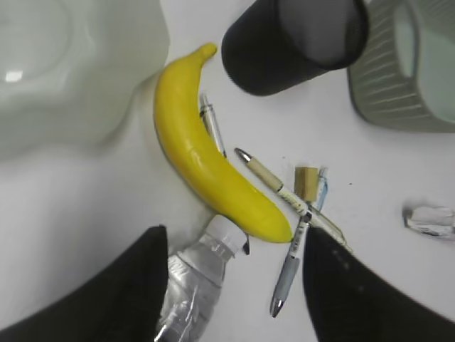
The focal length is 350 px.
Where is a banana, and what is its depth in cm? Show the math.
Pixel: (187, 144)
Endpoints: (174, 61), (244, 230)
Apparent size = √((244 - 174)² + (230 - 61)²) = 183 px
Physical size ≈ 14.0 cm
Distance = focal length · physical size / apparent size = 350 · 14.0 / 183 = 26.8 cm
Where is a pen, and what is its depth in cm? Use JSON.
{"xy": [318, 220], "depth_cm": 32.5}
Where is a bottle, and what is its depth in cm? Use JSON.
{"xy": [196, 267], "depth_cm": 25.3}
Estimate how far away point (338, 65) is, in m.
0.243
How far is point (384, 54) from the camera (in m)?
0.310
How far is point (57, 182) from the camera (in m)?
0.252
